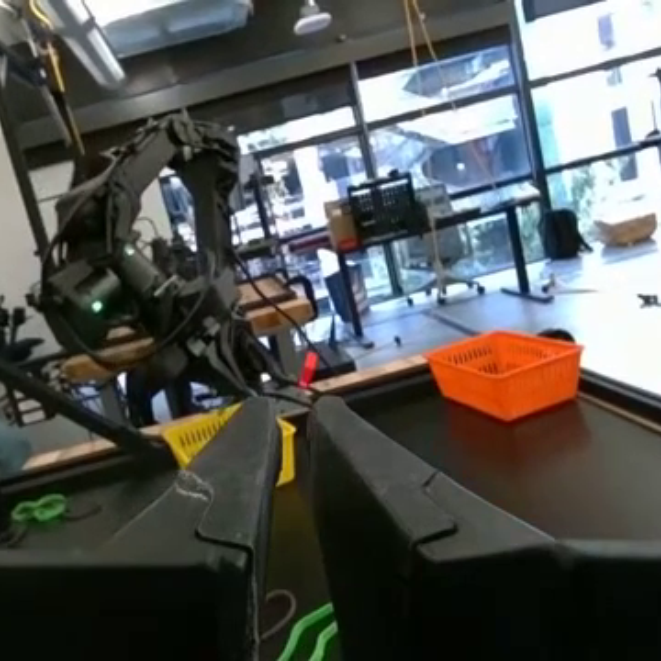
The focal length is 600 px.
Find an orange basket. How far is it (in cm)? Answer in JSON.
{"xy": [476, 377], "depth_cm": 66.5}
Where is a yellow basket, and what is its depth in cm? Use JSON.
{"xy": [186, 434], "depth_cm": 76.5}
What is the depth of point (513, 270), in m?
3.969
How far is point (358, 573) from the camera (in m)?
0.078
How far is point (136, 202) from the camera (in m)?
0.613
